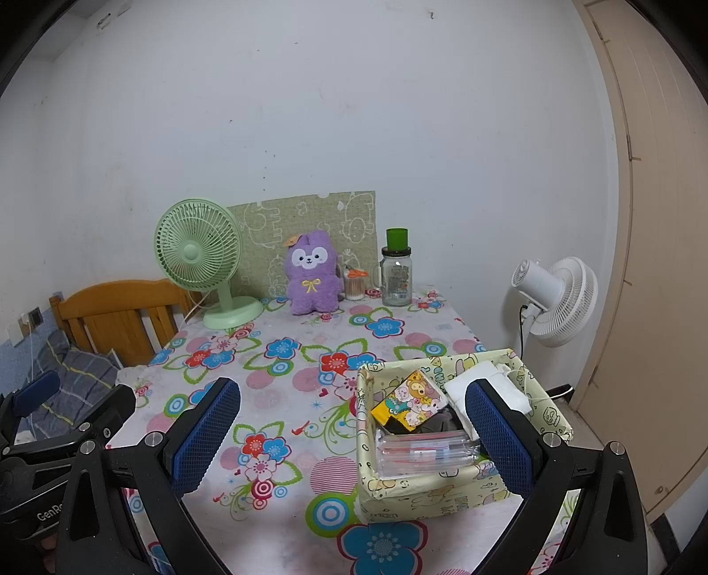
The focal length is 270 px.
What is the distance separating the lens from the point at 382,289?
68.6cm

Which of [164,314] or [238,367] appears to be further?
[164,314]

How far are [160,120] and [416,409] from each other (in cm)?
99.0

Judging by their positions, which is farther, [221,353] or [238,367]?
[221,353]

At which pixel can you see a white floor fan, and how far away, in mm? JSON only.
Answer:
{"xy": [553, 300], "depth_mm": 636}

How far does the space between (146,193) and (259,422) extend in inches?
31.21

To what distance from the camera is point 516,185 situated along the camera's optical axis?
690 millimetres

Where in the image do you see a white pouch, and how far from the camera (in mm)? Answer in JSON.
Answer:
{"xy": [498, 377], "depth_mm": 255}

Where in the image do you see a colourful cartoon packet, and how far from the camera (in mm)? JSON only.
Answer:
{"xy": [412, 400], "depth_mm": 275}

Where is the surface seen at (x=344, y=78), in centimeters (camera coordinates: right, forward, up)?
(-1.9, 56.0, 61.8)

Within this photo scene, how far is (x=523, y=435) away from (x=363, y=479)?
14.6 centimetres

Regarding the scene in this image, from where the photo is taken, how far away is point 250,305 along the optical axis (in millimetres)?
690

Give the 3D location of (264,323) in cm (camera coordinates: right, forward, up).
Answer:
(-21.1, 63.6, -5.0)

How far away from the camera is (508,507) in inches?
7.51

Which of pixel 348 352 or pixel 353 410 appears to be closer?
pixel 353 410

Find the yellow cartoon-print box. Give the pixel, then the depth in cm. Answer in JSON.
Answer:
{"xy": [443, 491], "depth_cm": 17.1}

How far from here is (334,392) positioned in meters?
0.405

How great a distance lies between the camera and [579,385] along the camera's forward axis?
39.07 inches

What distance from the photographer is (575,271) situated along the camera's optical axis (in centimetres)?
59.2

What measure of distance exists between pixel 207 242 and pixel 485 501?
62.9cm

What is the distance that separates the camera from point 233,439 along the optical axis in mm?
315
